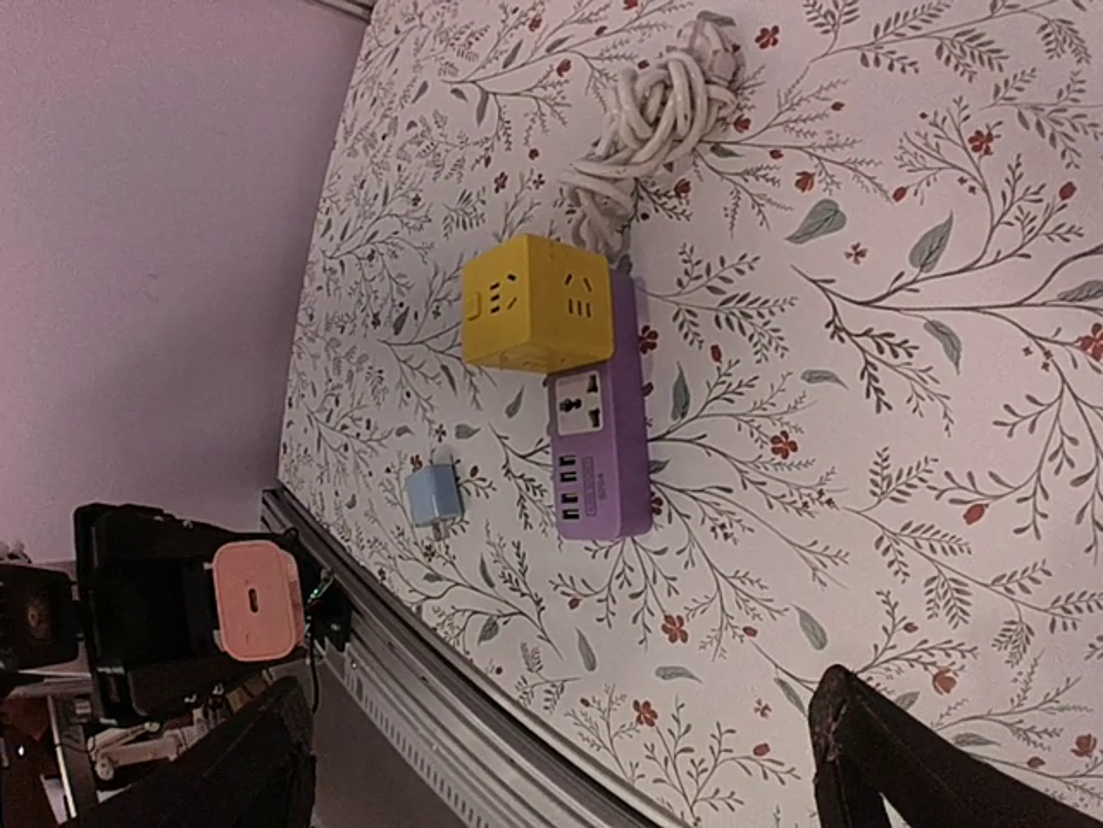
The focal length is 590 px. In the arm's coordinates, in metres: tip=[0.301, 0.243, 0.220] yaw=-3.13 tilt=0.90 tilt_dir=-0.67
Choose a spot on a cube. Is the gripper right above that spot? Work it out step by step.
Cube: pixel (538, 297)
Spot straight below the gripper: (876, 545)
Gap right in the image ≈ -0.130 m
Gap up in the image ≈ 0.124 m
Image right, in the arm's axes = (cos(yaw), sin(yaw)) = (cos(-3.13), sin(-3.13)) = (-1.000, -0.012)
Image up, in the arm's axes = (-sin(yaw), cos(yaw)) = (0.012, -1.000)
Move = gap right × image right + gap up × image up = -0.130 × (-1.000, -0.012) + 0.124 × (0.012, -1.000) = (0.131, -0.122) m
Target = tip + move = (0.301, 0.243) + (0.131, -0.122) = (0.432, 0.121) m
Distance to move = √(0.131² + (-0.122)²) = 0.179 m
Lined up (within 0.02 m)? 0.179 ≥ 0.02, so no
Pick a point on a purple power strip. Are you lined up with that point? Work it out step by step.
Purple power strip: pixel (595, 404)
Spot straight below the gripper: (876, 545)
Gap right in the image ≈ -0.145 m
Gap up in the image ≈ 0.077 m
Image right, in the arm's axes = (cos(yaw), sin(yaw)) = (cos(-3.13), sin(-3.13)) = (-1.000, -0.012)
Image up, in the arm's axes = (-sin(yaw), cos(yaw)) = (0.012, -1.000)
Move = gap right × image right + gap up × image up = -0.145 × (-1.000, -0.012) + 0.077 × (0.012, -1.000) = (0.146, -0.075) m
Target = tip + move = (0.301, 0.243) + (0.146, -0.075) = (0.447, 0.168) m
Distance to move = √(0.146² + (-0.075)²) = 0.164 m
Lined up (within 0.02 m)? 0.164 ≥ 0.02, so no
